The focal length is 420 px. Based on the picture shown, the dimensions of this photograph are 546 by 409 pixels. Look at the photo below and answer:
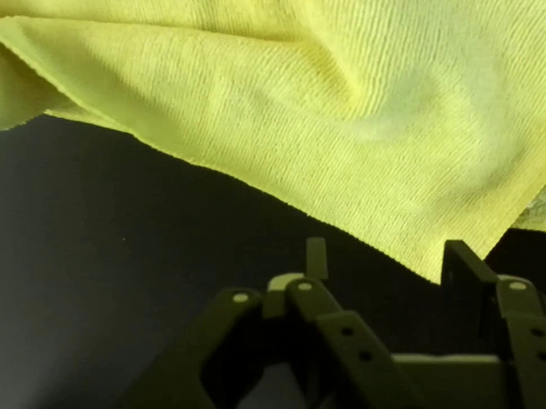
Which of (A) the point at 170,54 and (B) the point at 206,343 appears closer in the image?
(B) the point at 206,343

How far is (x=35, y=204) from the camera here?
25.9 centimetres

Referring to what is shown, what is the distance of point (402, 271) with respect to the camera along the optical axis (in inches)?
8.09

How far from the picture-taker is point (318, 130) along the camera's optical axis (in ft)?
0.60

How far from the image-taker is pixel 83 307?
0.28m

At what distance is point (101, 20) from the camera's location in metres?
0.20

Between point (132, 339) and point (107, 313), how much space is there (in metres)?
0.02

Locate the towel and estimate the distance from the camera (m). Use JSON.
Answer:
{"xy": [427, 153], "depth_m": 0.173}

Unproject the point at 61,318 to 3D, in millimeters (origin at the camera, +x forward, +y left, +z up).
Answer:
(285, 137, -74)

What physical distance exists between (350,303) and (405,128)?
0.329 feet

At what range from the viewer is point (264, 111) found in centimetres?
18.3

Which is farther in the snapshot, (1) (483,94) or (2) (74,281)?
(2) (74,281)

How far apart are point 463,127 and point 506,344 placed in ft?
0.32

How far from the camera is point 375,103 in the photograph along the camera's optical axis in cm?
16.2

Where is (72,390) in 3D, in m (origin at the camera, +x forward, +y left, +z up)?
(0.306, 0.139, -0.131)

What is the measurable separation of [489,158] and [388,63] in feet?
0.19

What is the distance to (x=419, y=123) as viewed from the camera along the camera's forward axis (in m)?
0.17

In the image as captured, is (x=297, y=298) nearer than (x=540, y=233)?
Yes
